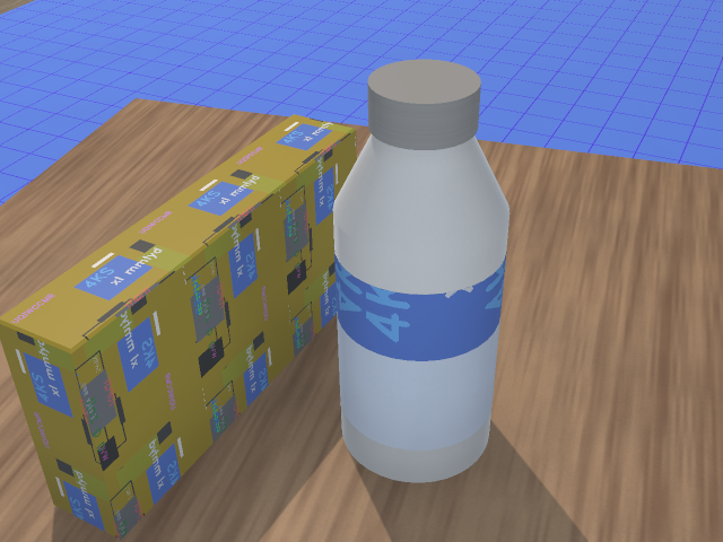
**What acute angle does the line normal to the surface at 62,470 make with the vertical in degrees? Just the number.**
90

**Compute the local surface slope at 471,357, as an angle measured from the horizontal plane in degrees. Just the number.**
90

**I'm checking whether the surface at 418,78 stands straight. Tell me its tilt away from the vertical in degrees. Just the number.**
90

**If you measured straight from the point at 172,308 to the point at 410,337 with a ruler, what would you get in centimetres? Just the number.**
7.0

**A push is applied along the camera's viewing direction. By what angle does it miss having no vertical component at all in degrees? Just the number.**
35

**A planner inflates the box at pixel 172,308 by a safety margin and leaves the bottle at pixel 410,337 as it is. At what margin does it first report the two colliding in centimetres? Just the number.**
3.1

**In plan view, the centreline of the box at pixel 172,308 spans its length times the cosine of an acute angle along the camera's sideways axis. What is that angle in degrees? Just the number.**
61

